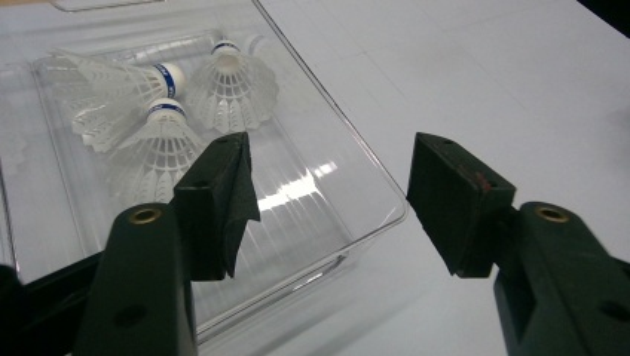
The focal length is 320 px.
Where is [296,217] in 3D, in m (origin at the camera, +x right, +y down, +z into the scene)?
(-0.012, 0.027, 0.221)

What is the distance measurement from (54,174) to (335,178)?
18.7 centimetres

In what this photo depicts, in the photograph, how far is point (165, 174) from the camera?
21.1 centimetres

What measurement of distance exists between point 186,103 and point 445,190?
0.21m

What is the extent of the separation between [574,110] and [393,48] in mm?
209

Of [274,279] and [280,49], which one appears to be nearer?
[274,279]

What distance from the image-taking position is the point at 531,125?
0.32 meters

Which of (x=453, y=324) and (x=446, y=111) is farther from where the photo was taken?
(x=446, y=111)

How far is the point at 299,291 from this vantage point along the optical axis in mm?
196

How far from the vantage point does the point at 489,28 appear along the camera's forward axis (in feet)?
1.32

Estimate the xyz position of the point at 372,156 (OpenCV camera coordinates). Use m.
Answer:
(0.047, -0.017, 0.258)

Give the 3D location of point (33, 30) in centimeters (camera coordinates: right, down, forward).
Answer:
(-23.0, -12.1, 26.3)

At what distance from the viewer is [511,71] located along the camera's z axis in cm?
36.2

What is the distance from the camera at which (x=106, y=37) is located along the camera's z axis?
0.27 metres

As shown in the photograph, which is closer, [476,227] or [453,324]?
[476,227]

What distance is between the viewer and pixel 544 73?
0.37 metres

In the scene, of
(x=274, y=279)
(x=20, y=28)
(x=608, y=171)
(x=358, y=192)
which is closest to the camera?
(x=274, y=279)

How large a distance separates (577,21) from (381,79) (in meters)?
0.36

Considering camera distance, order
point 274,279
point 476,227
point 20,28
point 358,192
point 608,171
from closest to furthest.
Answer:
point 476,227 → point 274,279 → point 358,192 → point 20,28 → point 608,171

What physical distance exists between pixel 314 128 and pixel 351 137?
0.105 feet

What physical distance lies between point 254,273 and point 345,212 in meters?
0.07

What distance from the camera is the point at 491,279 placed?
0.737 ft

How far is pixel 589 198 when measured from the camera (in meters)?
0.28
